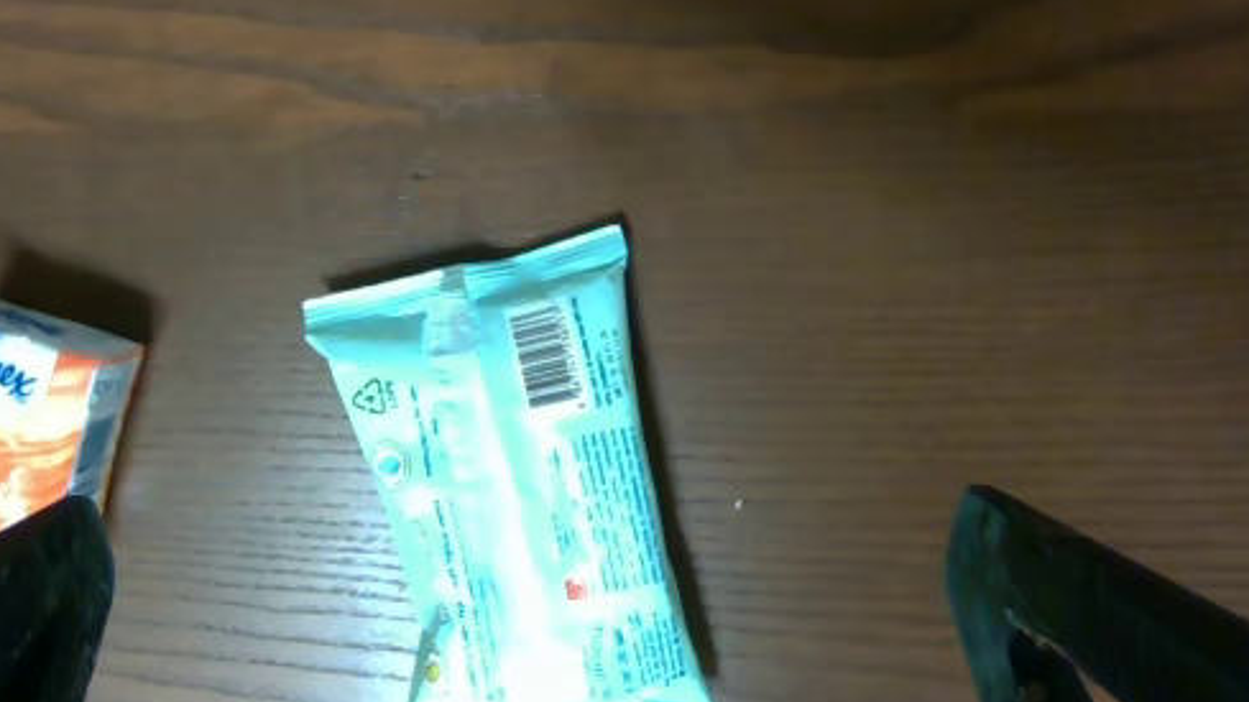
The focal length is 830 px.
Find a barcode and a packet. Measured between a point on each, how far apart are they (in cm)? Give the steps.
Barcode: at (540, 333), depth ≈ 20.7 cm
Packet: at (19, 381), depth ≈ 21.2 cm
Difference in the image plane ≈ 13.5 cm
Depth difference = 21.2 − 20.7 = 0.5 cm
Total distance = √(difference in the image plane² + depth difference²) = √(13.5² + 0.5²) = 13.5 cm
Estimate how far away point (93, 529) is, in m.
0.091
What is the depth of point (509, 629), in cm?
20.3
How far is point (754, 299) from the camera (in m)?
0.216
